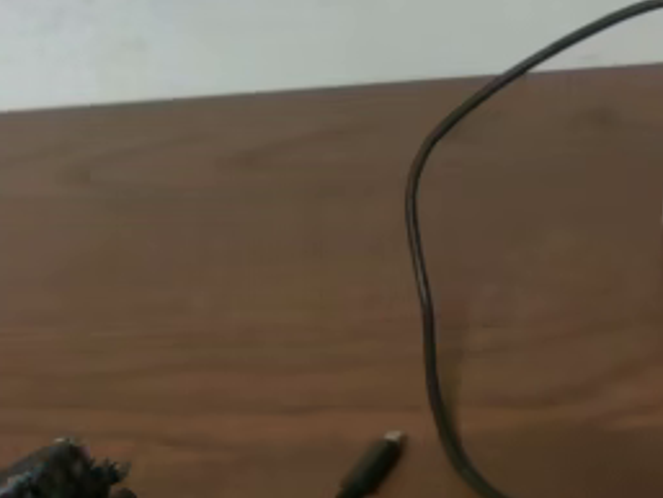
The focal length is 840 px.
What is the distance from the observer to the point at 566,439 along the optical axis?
1.019 feet

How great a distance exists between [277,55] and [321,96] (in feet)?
0.14

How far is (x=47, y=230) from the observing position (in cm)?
50.4

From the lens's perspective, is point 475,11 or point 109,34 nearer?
point 475,11

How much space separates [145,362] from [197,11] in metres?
0.29

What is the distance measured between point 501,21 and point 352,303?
273 mm

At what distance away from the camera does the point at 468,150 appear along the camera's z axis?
0.51 metres

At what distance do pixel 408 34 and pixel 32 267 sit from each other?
285mm

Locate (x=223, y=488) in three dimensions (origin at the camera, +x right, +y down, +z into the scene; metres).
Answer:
(-0.037, 0.087, 0.324)

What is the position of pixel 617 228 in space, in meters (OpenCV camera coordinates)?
(0.149, -0.010, 0.418)

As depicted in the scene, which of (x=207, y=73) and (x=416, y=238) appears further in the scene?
(x=207, y=73)

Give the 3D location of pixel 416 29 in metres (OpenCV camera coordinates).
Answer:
(0.061, -0.155, 0.583)

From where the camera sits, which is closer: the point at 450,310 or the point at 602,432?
the point at 602,432

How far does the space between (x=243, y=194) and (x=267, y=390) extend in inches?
6.69

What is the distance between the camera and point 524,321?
37.2 cm

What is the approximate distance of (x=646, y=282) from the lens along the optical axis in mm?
379

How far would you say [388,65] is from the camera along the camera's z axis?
1.972 feet

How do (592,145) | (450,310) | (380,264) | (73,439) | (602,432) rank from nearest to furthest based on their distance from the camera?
(602,432)
(73,439)
(450,310)
(380,264)
(592,145)

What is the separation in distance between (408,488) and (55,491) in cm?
22.9

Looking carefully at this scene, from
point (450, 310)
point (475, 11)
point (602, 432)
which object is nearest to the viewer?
point (602, 432)

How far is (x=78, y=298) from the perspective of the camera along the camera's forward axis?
1.451ft

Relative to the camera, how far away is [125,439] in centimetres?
35.5

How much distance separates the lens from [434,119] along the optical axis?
21.69 inches
